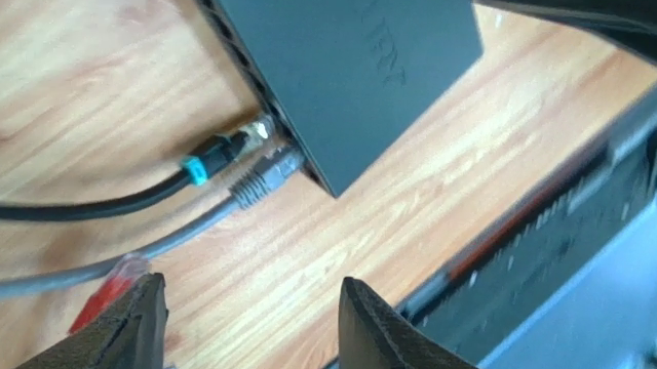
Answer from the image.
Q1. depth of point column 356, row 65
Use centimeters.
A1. 27

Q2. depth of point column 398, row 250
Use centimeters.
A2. 41

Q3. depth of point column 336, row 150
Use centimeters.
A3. 29

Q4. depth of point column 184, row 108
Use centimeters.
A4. 26

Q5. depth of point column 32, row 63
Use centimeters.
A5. 21

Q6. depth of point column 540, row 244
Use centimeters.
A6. 54

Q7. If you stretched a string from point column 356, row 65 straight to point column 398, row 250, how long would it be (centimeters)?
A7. 17

